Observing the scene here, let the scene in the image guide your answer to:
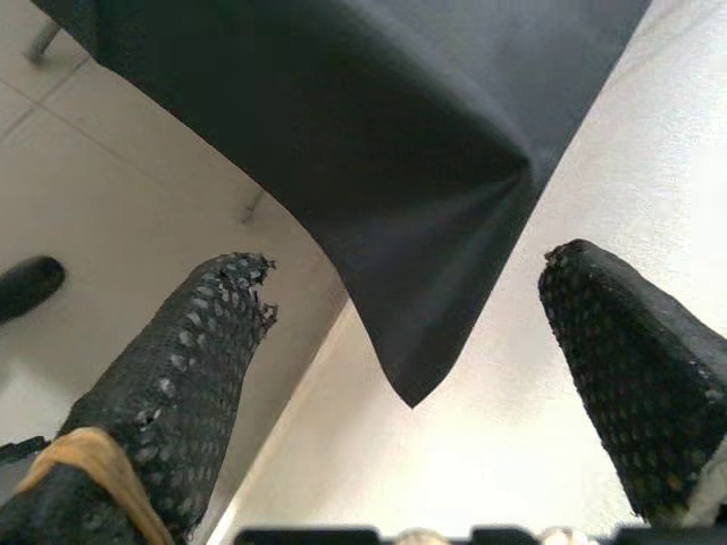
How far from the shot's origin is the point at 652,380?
0.219 ft

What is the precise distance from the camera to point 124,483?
5.8cm

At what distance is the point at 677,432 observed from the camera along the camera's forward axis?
0.06m

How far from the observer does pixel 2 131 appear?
2.422ft

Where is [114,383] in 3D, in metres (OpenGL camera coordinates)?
(-0.034, -0.016, -0.062)

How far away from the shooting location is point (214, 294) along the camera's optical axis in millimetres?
81

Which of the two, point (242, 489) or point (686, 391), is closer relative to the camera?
point (686, 391)

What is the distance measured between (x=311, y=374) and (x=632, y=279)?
0.69m

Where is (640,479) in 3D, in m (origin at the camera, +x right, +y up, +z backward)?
(0.042, -0.032, -0.070)

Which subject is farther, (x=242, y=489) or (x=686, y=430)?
(x=242, y=489)

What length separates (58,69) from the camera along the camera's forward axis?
79.5cm

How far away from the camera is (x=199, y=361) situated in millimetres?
70

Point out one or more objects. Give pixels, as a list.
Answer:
- floor [102,193]

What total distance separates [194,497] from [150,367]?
0.02 m

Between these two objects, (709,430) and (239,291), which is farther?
(239,291)

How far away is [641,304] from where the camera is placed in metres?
0.07
